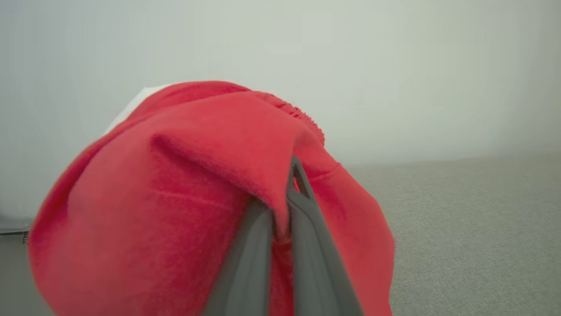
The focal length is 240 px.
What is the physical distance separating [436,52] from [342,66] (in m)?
0.275

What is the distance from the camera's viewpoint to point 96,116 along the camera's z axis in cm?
65.5

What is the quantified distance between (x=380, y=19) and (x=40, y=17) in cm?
86.0

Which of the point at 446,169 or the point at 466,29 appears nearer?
the point at 446,169

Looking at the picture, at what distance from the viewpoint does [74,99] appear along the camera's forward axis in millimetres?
626

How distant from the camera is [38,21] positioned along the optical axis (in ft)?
1.742

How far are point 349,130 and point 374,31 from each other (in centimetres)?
28.6

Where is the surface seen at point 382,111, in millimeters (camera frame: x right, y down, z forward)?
(317, -146, 755)

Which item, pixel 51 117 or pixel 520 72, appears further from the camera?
pixel 520 72

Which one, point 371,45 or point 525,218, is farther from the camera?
point 371,45

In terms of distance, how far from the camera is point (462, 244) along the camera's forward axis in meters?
0.330

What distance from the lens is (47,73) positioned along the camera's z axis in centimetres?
58.8

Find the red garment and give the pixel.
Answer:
(153, 215)

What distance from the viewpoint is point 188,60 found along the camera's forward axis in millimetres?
618

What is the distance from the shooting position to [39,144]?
0.670m

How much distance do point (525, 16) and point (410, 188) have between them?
689mm

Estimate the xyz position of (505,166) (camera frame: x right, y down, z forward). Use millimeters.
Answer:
(475, 19, 509)

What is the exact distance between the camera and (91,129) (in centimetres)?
67.1
